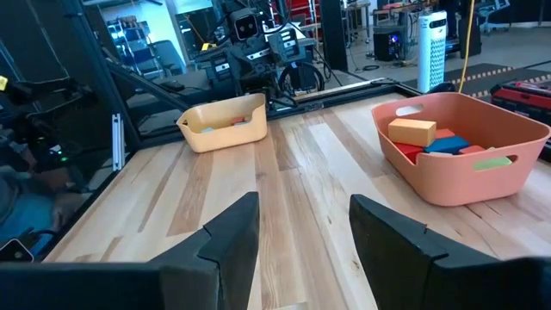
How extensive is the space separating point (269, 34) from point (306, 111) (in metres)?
0.263

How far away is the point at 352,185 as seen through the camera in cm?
41.7

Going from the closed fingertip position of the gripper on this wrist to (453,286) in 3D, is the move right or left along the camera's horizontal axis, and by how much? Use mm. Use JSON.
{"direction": "right", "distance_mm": 21}

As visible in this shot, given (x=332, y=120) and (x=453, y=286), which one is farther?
(x=332, y=120)

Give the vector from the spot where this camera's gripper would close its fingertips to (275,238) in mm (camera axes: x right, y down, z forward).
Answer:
(-14, 85, 238)

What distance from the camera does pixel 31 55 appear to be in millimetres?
2395

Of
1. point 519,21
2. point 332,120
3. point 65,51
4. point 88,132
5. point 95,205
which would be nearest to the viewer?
point 95,205

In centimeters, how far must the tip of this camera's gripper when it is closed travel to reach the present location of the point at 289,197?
31.6

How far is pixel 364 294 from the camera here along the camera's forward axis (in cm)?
25.8

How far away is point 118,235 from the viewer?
1.382ft

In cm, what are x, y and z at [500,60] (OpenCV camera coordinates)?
(288.5, -124.2, 358.4)

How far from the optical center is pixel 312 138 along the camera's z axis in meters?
0.604

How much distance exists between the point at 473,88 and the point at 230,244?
3665 mm

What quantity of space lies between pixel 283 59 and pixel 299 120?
0.626 feet

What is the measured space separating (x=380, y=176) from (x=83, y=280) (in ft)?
1.402

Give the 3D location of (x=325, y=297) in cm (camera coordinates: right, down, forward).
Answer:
(4.5, 13.4, 26.2)

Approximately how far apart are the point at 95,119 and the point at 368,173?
812mm

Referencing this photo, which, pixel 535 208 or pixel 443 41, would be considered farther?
pixel 443 41

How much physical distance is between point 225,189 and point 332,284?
26.3 cm

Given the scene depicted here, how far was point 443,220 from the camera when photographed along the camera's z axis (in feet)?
1.050

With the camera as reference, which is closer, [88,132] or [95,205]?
[95,205]

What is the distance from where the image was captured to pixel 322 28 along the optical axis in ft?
13.314

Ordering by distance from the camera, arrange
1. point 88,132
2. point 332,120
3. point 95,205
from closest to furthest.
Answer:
point 95,205, point 332,120, point 88,132

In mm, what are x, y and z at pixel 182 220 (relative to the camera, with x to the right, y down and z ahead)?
(-147, 98, 422)

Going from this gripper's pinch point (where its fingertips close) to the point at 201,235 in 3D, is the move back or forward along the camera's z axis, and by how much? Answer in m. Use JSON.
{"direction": "back", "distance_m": 0.039}

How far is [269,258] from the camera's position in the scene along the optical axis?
0.320m

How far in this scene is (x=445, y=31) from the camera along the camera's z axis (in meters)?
1.851
